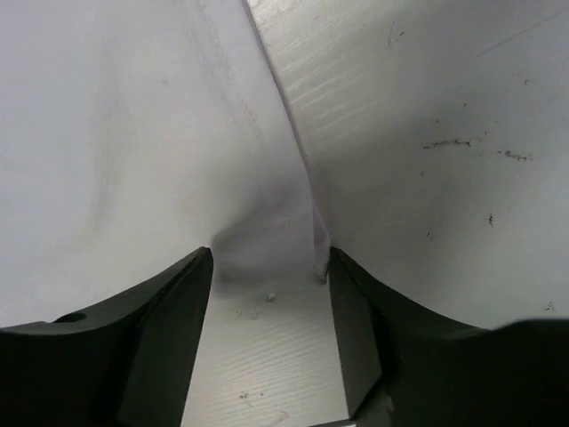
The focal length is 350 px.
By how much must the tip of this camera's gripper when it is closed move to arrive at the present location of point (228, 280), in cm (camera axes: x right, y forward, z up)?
(-2.0, 1.2, -1.2)

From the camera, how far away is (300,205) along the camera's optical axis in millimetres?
136

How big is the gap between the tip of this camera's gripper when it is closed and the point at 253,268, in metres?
0.011

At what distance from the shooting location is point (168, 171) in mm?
135

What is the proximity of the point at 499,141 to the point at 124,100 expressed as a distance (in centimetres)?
13.0

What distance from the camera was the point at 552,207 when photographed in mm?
125

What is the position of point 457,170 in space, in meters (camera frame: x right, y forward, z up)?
(0.061, 0.122, 0.017)

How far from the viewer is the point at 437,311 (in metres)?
0.158

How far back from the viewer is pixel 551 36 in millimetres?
98

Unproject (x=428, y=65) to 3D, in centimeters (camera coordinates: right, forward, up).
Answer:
(4.4, 10.6, 4.7)

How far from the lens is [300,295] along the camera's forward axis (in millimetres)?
161

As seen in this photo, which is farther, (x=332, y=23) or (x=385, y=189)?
(x=385, y=189)

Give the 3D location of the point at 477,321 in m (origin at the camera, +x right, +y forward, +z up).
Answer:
(0.088, 0.158, -0.047)

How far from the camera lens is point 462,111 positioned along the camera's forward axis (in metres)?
0.111

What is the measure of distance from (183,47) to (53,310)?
0.161m

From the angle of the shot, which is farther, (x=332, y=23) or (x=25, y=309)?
(x=25, y=309)

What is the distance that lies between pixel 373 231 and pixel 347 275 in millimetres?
30

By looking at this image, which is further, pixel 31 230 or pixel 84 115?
pixel 31 230

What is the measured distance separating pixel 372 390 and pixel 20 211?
6.42 inches

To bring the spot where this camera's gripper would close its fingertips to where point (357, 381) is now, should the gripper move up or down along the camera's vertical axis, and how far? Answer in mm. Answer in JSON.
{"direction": "down", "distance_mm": 30}

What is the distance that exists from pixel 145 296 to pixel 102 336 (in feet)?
0.094

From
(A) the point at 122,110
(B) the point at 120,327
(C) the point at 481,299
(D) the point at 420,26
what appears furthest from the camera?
(C) the point at 481,299

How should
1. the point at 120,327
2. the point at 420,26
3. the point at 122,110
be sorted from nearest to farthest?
the point at 120,327 < the point at 420,26 < the point at 122,110

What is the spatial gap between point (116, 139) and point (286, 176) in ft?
0.216

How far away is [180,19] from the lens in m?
0.107

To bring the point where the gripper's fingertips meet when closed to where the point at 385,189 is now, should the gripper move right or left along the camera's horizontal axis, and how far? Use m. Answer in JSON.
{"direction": "right", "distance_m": 0.044}

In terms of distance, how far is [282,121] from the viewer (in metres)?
0.119
